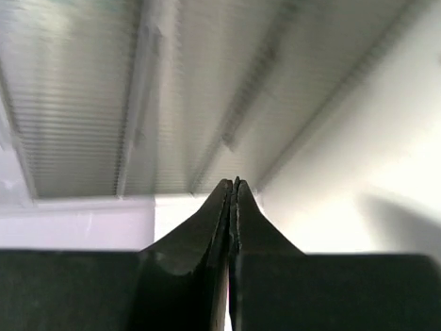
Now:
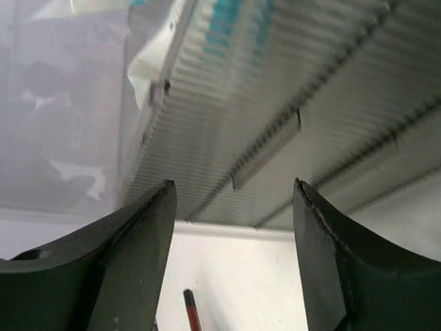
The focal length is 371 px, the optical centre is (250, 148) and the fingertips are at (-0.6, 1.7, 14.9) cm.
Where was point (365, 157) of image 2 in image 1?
[257, 84]
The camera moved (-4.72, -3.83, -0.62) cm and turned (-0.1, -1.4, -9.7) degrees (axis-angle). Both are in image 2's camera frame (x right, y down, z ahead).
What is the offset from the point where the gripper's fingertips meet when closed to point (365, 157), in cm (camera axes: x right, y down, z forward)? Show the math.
In image 1: (257, 84)
Lens distortion: small
Without the rotation = (257, 84) rotated by (0.1, 1.4, 9.7) degrees = (277, 86)
Parallax in x = 277 - 365 = -88 px
Pixels from centre = 277 - 250 = 27 px
Depth = (focal length · move right - pixels from centre · move ahead) / parallax = (371 · (-4.72) - 27 · (-0.62)) / (-88) = (-1751.12 - (-16.74)) / (-88) = -1734.38 / (-88) = 19.7 cm
Right of the camera = (x - centre x) · depth / focal length = (365 - 250) · 19.7 / 371 = 6.1 cm
Down from the camera = (y - centre y) · depth / focal length = (157 - 148) · 19.7 / 371 = 0.5 cm
From the fingertips = (right, down, depth) - fingertips = (6.1, 0.5, 19.7) - (-0.6, 1.7, 14.9) = (6.7, -1.2, 4.8) cm
Would the fingertips close on that exact spot? no
